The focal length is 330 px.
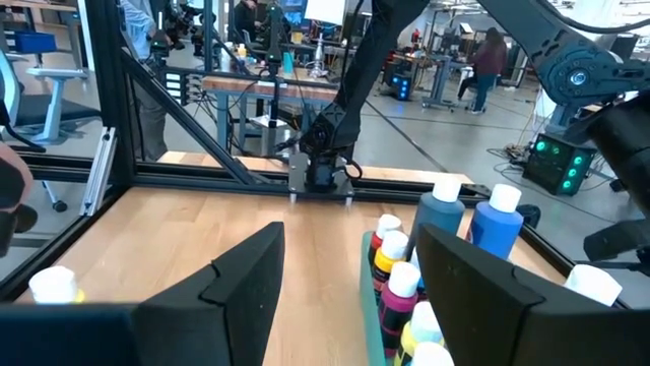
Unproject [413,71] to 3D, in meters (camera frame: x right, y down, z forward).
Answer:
(1.593, -1.915, 5.792)

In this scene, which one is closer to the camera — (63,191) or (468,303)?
(468,303)

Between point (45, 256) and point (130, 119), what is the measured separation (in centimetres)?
25.3

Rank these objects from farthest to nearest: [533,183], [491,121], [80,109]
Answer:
[491,121]
[533,183]
[80,109]

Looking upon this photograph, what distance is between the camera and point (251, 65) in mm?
2117

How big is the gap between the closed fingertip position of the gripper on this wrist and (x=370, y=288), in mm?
269

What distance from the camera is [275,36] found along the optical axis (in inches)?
77.24

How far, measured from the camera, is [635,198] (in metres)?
0.30

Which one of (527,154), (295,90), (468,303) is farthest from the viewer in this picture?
(527,154)

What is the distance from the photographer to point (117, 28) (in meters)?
0.50

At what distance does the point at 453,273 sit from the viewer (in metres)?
0.08

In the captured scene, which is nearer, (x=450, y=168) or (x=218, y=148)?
(x=218, y=148)

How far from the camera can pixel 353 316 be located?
1.255ft

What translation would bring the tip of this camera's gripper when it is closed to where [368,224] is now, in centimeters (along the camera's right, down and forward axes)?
(6.8, 5.8, 46.9)

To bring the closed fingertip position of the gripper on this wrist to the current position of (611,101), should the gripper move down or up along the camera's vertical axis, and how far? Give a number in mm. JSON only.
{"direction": "up", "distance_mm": 97}

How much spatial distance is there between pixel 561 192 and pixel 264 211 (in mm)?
3432

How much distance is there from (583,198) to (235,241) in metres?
3.64

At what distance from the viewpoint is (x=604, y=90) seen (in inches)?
12.07

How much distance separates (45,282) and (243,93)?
5.270 feet

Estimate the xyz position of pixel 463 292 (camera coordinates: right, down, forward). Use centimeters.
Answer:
(3.3, 2.6, 7.8)

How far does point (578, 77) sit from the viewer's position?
31.6 cm

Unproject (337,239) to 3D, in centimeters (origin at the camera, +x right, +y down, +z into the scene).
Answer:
(2.3, 9.3, 52.5)

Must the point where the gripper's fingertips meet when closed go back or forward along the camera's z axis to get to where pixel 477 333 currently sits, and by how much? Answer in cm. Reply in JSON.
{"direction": "back", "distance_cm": 3.6}

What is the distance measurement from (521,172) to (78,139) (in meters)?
4.07

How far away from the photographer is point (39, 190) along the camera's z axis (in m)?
2.11

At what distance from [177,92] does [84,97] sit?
66.85 inches
